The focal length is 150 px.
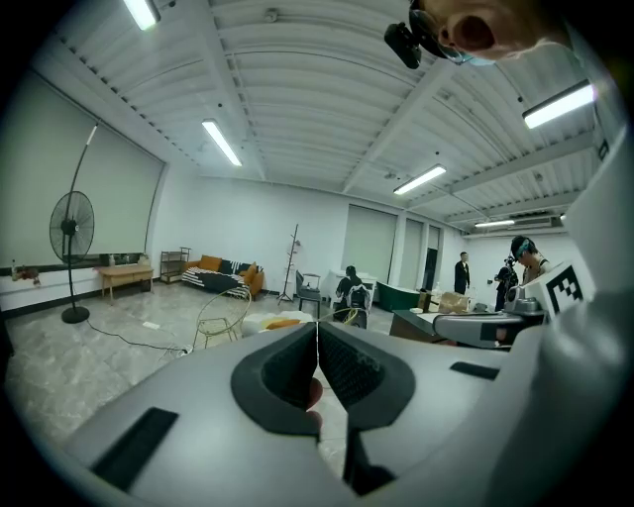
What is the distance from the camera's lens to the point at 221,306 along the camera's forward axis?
7.344ft

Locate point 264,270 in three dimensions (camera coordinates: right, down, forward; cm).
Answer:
(-124.1, 47.0, 345.7)

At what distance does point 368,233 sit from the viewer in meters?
4.007

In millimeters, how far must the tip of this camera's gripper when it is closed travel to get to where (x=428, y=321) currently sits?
1401

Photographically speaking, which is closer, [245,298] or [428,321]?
[428,321]

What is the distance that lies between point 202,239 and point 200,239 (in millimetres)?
56

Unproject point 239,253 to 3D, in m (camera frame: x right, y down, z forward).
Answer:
(-1.860, 0.041, 3.352)

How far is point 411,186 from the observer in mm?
2239

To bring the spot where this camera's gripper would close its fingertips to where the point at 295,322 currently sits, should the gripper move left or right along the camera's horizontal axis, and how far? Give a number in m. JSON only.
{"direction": "left", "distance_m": 0.252}

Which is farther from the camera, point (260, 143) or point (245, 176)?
point (245, 176)

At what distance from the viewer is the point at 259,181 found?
341.1 cm

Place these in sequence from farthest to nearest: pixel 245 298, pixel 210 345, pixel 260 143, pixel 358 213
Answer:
pixel 358 213 > pixel 245 298 > pixel 260 143 > pixel 210 345

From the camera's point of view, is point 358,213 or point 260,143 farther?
point 358,213

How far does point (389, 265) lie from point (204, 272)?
474.5 centimetres

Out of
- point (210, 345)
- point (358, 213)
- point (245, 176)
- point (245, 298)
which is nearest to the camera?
point (210, 345)

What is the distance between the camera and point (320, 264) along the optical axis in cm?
364.0

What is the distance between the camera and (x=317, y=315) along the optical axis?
2.484 m

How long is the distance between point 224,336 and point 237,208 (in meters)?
2.889

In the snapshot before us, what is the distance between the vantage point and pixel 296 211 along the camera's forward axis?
356.8cm

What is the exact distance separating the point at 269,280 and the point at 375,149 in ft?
11.064

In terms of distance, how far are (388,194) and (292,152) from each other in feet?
8.833

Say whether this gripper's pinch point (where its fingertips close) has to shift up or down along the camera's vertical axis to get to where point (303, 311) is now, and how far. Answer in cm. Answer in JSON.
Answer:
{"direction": "down", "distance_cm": 113.0}

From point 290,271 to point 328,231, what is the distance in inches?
53.35

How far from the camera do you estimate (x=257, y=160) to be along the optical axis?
247.8cm

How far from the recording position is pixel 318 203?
3656mm

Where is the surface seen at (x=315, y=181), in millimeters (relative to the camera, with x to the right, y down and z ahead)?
(-28, -1702, 3442)

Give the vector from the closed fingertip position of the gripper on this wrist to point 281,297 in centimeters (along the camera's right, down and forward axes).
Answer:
(-76.1, 95.0, 299.3)
